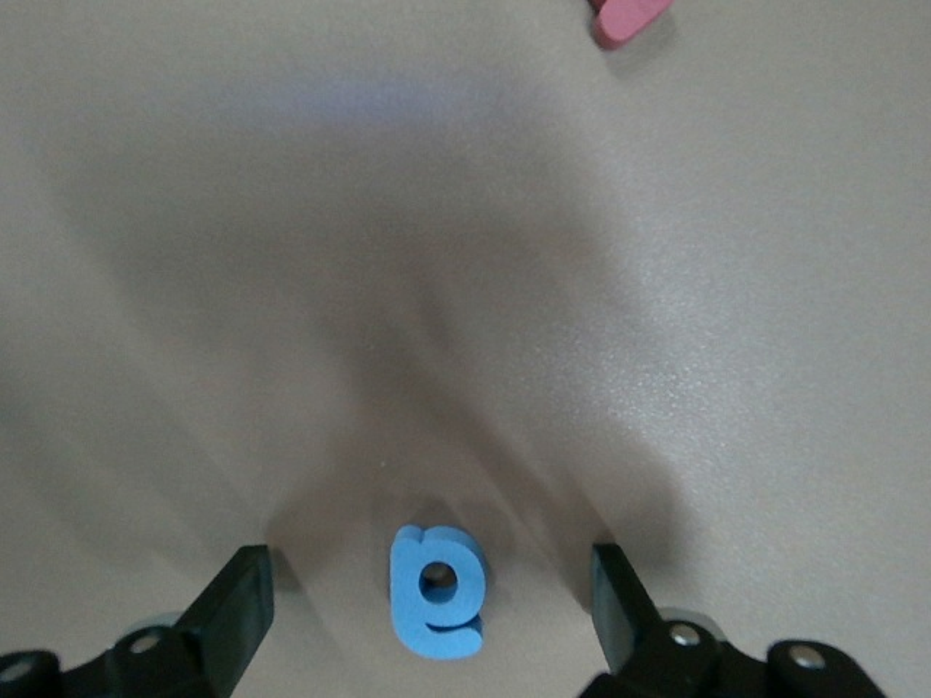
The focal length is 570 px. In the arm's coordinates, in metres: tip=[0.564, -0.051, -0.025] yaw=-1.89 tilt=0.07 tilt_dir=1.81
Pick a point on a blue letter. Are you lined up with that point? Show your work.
Blue letter: at (438, 624)
Going straight down, the gripper lands at: (431, 556)
Offset right in the image: about 0.005 m
Offset up in the image: about -0.003 m
Image right, in the arm's axes = (cos(yaw), sin(yaw)) = (cos(-1.89), sin(-1.89)) = (-0.314, -0.949)
Image up, in the arm's axes = (-sin(yaw), cos(yaw)) = (0.949, -0.314)
Move = offset right * image right + offset up * image up = 0.005 * (-0.314, -0.949) + (-0.003) * (0.949, -0.314) = (-0.004, -0.004) m
Goal = tip + move = (0.564, -0.051) + (-0.004, -0.004) = (0.560, -0.055) m
Distance to move = sqrt((-0.004)^2 + (-0.004)^2) = 0.006 m
Lined up (within 0.02 m)? 0.006 < 0.02, so yes
